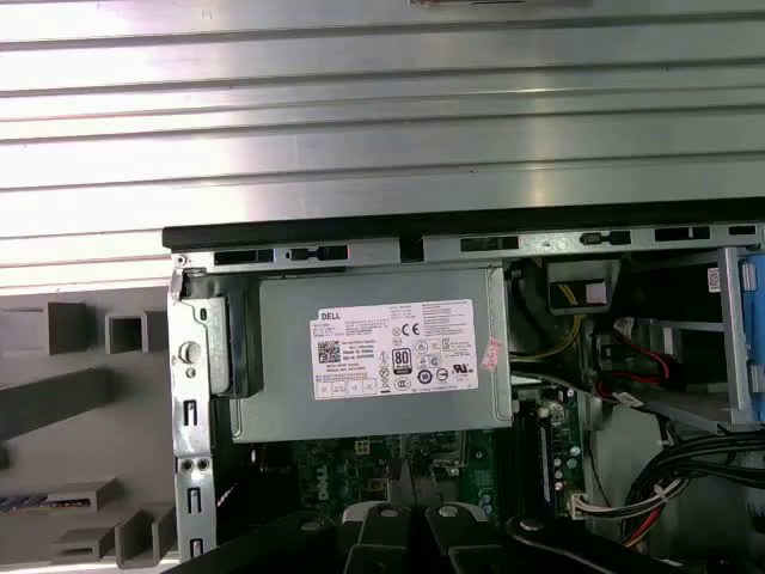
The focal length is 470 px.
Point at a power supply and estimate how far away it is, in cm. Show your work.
Position in the image: (369, 358)
Endpoints: (263, 357), (505, 343)
Span in the image = √((505 - 263)² + (357 - 343)²) = 242 px
Physical span ≈ 11.4 cm
Depth = focal length · physical span / span in the image = 470 · 11.4 / 242 = 22.1 cm
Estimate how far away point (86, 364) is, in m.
0.369
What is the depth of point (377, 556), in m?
0.086
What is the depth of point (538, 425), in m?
0.349
